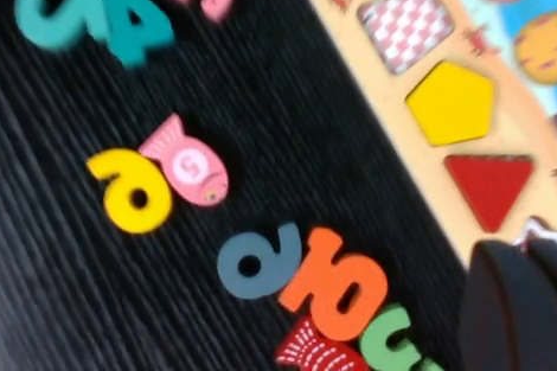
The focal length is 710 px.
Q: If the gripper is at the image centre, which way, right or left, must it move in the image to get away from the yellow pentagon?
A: left
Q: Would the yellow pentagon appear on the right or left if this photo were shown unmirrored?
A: right
